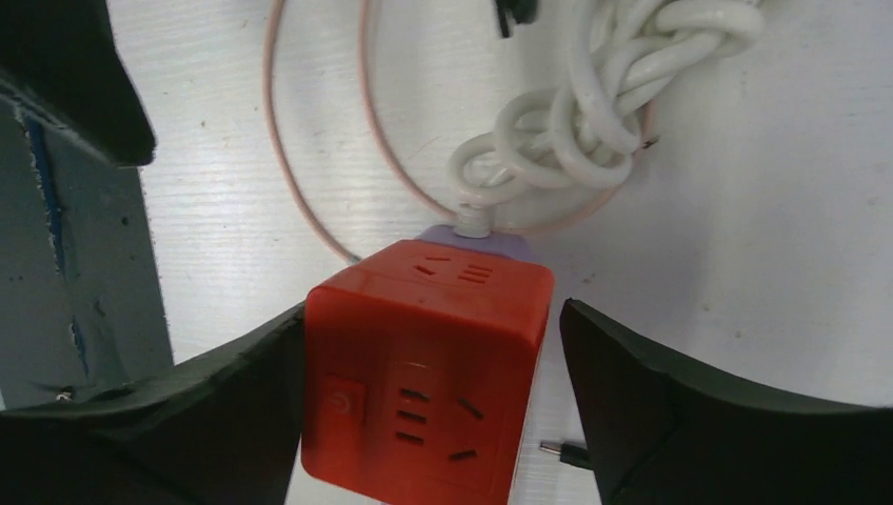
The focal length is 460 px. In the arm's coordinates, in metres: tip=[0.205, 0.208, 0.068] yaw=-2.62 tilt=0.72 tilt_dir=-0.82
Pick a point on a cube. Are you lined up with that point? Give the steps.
Cube: pixel (421, 368)
Where the gripper would land, going straight down: (443, 310)
Gap right in the image: about 0.003 m
Gap up in the image: about -0.003 m
Image right, in the arm's axes = (cos(yaw), sin(yaw)) = (cos(-2.62), sin(-2.62)) = (-0.867, -0.498)
Image up, in the arm's axes = (-sin(yaw), cos(yaw)) = (0.498, -0.867)
Move = gap right * image right + gap up * image up = 0.003 * (-0.867, -0.498) + (-0.003) * (0.498, -0.867) = (-0.004, 0.001) m
Goal = tip + move = (0.205, 0.208) + (-0.004, 0.001) = (0.201, 0.209) m
Length of the move = sqrt((-0.004)^2 + 0.001^2) = 0.004 m
Lined up (within 0.02 m)? 0.004 < 0.02, so yes
